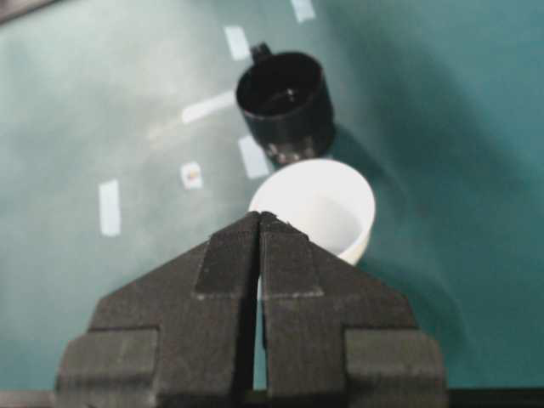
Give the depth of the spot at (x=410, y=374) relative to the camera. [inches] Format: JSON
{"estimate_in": 3.1}

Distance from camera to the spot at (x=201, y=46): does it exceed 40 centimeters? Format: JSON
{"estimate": true}

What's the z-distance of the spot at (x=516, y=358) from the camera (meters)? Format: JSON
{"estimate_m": 0.325}

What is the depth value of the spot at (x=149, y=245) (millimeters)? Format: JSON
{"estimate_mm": 438}

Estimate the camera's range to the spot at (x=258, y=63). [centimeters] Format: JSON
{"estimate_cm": 41.8}

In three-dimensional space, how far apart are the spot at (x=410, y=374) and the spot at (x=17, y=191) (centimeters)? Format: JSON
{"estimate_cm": 50.0}

